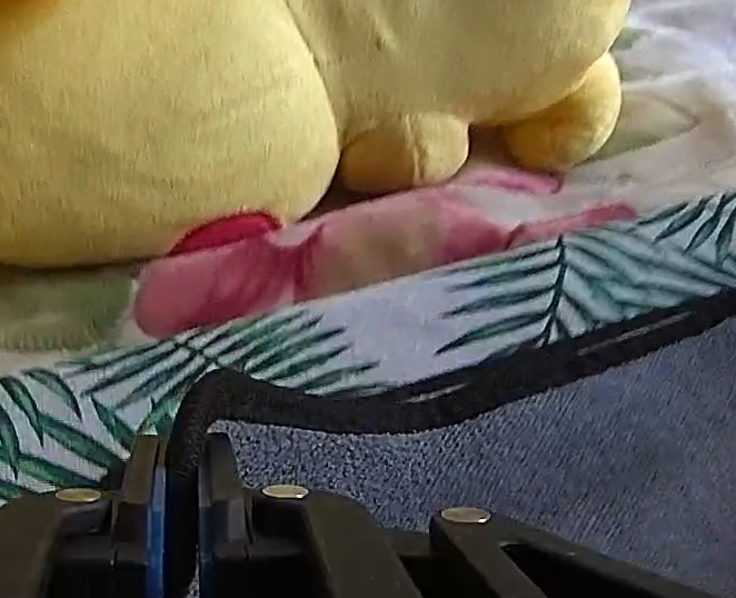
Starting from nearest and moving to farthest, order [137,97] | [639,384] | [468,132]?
[639,384] → [137,97] → [468,132]

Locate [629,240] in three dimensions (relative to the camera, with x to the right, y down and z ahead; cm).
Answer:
(9.5, -2.0, 28.8)

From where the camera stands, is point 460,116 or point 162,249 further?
point 460,116

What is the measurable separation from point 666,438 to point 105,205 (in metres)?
0.21

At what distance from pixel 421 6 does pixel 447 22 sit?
14mm

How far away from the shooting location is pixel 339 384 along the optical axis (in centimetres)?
23.6

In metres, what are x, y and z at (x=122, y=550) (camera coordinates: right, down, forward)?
(-0.029, 0.031, 0.096)

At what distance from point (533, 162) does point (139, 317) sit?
21.2 centimetres

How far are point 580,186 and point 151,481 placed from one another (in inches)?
12.02

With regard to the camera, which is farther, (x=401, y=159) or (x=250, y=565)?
(x=401, y=159)

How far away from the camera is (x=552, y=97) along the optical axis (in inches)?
15.28

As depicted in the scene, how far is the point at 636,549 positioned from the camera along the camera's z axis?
0.556ft

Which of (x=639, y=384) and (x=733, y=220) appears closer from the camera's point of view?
(x=639, y=384)

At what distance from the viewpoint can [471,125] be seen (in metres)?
0.38

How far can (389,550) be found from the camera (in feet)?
0.29

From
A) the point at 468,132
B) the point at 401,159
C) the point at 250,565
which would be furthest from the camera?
the point at 468,132

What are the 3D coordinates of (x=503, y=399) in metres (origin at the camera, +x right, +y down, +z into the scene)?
(0.036, 0.026, 0.214)

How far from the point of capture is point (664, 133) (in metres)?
0.41

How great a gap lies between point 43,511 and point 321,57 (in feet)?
0.90

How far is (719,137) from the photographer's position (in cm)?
39.6

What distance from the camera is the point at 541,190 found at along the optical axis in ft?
1.23

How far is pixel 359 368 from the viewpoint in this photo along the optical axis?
0.790 feet

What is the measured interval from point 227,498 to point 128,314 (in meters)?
0.20
